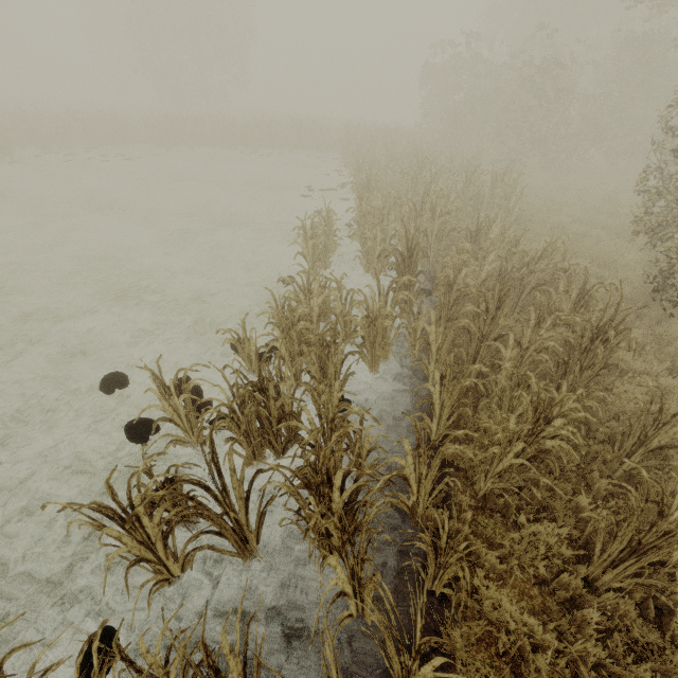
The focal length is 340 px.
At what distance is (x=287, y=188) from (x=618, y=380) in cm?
1564

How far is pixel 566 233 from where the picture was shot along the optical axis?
1084 centimetres

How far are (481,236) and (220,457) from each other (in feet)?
22.5

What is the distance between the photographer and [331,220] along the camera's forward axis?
9203 millimetres

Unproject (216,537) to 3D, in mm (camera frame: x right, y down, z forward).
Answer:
(-1404, 2280, 3891)

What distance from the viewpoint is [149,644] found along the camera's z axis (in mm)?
3164

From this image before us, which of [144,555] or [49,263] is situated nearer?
[144,555]

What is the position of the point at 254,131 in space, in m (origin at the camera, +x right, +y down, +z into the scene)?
(-5.36, -13.19, 21.59)

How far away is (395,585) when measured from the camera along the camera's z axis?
11.2 ft

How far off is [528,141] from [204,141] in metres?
19.9

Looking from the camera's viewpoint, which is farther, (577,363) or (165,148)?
(165,148)

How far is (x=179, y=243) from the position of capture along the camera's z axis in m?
11.2

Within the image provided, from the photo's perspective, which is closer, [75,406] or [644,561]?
[644,561]

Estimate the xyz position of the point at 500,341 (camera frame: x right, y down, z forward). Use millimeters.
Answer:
(2990, 49, 6273)

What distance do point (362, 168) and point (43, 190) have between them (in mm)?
14254

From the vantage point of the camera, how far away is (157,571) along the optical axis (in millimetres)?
3301

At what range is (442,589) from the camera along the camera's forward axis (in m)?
3.12

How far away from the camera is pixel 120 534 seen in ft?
8.98

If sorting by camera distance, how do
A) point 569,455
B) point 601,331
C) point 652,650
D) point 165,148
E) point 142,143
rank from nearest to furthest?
point 652,650
point 569,455
point 601,331
point 165,148
point 142,143

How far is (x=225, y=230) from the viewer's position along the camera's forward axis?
12211 mm

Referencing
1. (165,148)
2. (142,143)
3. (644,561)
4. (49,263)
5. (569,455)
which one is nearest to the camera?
(644,561)
